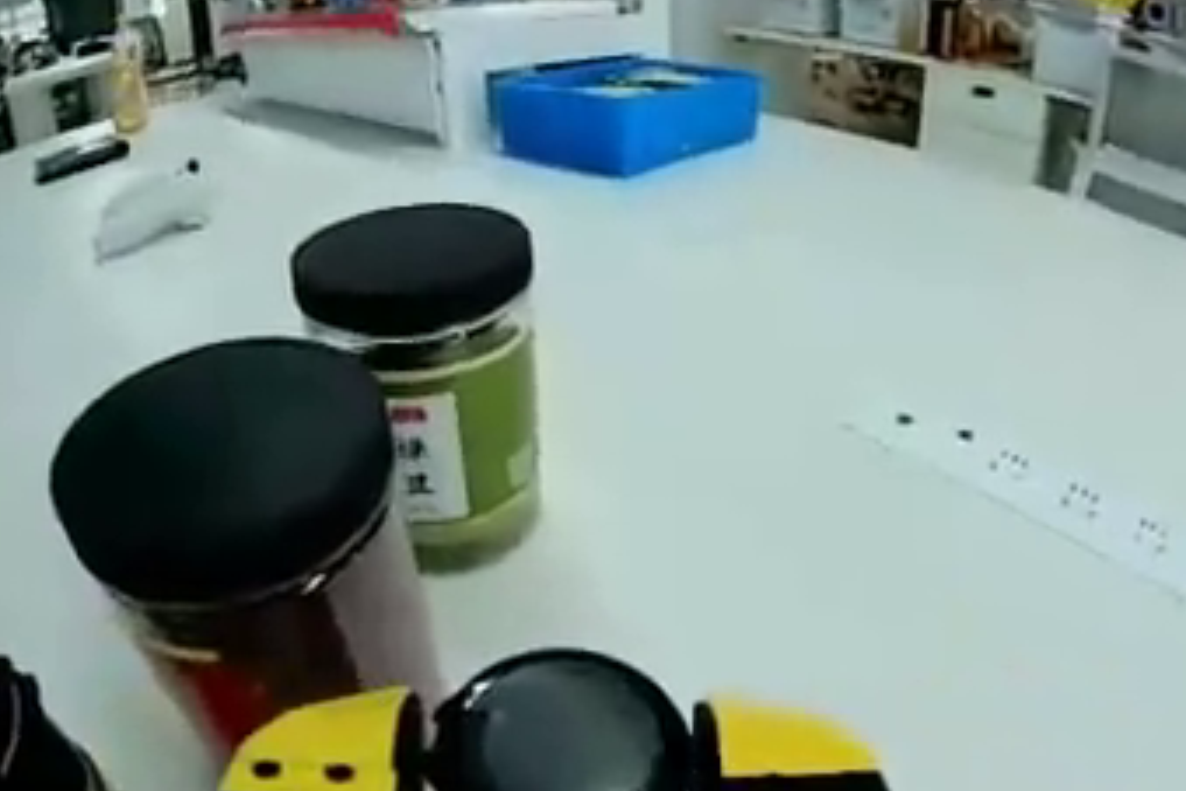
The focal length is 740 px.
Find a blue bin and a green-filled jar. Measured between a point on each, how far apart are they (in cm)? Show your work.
Blue bin: at (620, 117), depth ≈ 69.7 cm
Green-filled jar: at (421, 288), depth ≈ 22.4 cm
Offset in the image plane ≈ 22.9 cm
Depth offset = 69.7 − 22.4 = 47.3 cm
Total distance = √(offset in the image plane² + depth offset²) = √(22.9² + 47.3²) = 52.6 cm
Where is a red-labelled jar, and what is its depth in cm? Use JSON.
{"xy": [225, 481], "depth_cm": 13.9}
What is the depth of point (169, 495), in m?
0.14
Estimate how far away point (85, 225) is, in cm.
69.7
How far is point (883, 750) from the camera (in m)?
0.20
